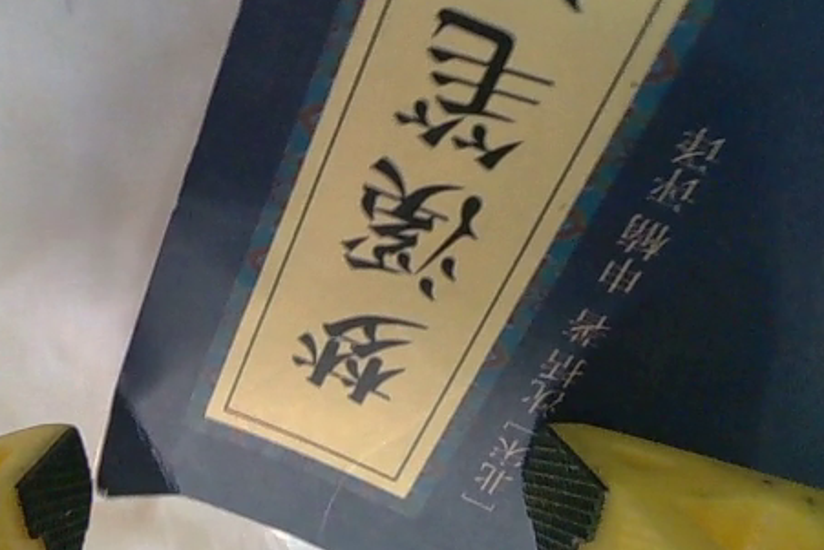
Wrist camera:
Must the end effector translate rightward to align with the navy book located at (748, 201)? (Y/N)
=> Y.
